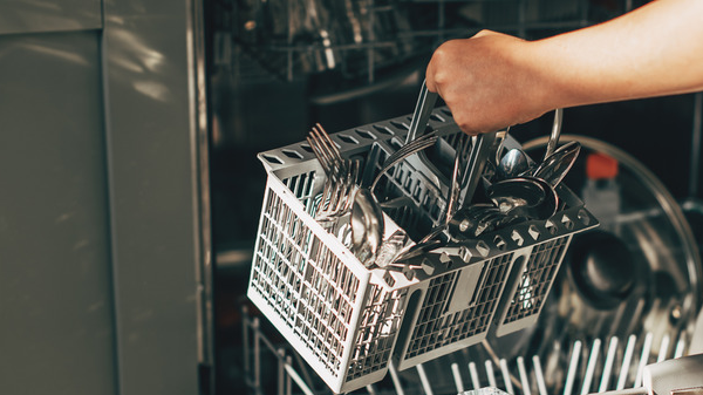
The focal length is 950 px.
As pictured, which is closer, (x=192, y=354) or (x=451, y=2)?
(x=192, y=354)

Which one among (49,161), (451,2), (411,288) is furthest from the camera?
(451,2)

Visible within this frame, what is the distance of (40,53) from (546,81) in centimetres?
57

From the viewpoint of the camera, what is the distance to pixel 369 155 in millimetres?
874

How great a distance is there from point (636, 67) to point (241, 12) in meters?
0.67

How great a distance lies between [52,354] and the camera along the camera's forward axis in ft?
3.59

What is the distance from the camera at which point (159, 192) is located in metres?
1.09

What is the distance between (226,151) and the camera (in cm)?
142

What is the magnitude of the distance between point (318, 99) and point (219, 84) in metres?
0.14

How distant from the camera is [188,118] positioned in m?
1.08

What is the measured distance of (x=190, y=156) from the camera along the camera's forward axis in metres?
1.09

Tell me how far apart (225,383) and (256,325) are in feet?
0.61

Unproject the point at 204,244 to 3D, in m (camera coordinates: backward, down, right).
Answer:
(-1.13, 0.06, -0.17)

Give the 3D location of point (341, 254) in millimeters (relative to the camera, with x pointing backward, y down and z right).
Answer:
(-770, 46, -8)

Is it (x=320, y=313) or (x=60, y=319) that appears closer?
(x=320, y=313)

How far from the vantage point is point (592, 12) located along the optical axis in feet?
4.60

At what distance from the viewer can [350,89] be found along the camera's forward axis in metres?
1.37

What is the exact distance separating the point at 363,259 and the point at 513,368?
0.69m

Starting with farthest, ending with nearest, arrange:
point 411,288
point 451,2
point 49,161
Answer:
point 451,2, point 49,161, point 411,288

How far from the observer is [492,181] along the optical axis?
86 centimetres

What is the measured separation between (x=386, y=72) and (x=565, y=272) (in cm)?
42

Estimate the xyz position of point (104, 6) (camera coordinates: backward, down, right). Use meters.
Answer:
(-1.02, -0.20, -0.26)

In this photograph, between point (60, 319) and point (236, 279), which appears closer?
point (60, 319)
